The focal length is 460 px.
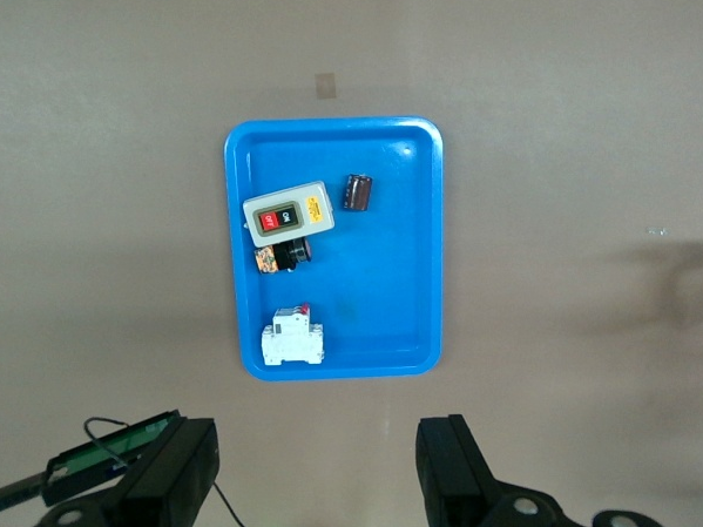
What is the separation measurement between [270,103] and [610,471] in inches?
28.57

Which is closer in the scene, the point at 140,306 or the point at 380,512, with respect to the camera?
the point at 140,306

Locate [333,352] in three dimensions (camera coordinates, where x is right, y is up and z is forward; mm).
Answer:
(-24, -122, 622)

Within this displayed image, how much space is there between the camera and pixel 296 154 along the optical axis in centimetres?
57.4

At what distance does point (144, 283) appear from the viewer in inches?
23.70

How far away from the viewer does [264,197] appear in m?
0.53

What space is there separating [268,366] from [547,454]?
440 mm

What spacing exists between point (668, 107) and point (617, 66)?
0.284ft

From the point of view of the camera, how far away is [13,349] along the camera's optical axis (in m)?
0.61

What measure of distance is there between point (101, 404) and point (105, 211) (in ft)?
0.90

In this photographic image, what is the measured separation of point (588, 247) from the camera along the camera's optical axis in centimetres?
61.4

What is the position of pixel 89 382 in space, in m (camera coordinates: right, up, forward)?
(-0.368, -0.167, 0.628)

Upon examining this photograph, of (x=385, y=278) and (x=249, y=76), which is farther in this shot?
(x=385, y=278)

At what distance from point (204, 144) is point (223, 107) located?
0.170ft

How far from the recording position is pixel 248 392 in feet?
2.10

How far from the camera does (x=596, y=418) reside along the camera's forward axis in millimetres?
669

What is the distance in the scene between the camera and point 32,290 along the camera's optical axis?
23.54 inches

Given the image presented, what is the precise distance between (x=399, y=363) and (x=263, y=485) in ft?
0.93

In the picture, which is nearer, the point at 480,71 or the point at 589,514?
the point at 480,71

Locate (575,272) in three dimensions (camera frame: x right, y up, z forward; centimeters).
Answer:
(30.6, -1.3, 62.1)

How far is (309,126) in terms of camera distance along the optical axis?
21.43 inches
